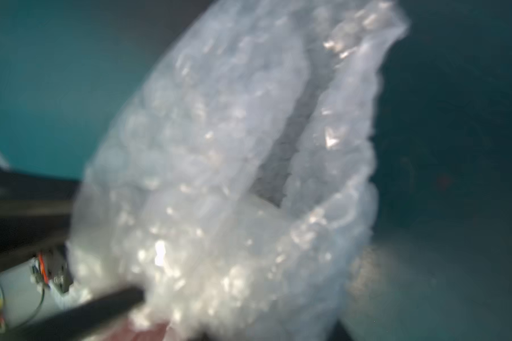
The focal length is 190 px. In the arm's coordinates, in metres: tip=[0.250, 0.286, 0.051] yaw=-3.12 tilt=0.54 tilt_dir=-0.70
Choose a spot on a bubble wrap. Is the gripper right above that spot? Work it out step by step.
Bubble wrap: pixel (239, 265)
Where the gripper would land: (289, 235)
Gap right in the picture: about 0.001 m
Gap up in the picture: about 0.019 m (as if seen from straight overhead; perspective puts the point's pixel below the landing spot)
Picture right, in the arm's axes = (cos(yaw), sin(yaw)) = (cos(-3.12), sin(-3.12)) = (-1.000, -0.022)
Picture up, in the arm's axes = (-sin(yaw), cos(yaw)) = (0.022, -1.000)
Move = gap right * picture right + gap up * picture up = 0.001 * (-1.000, -0.022) + 0.019 * (0.022, -1.000) = (-0.001, -0.019) m
Goal = tip + move = (0.250, 0.286) + (-0.001, -0.019) = (0.249, 0.267) m
Length of the move = sqrt((-0.001)^2 + (-0.019)^2) = 0.019 m
Lined up (within 0.02 m)? 0.019 < 0.02, so yes
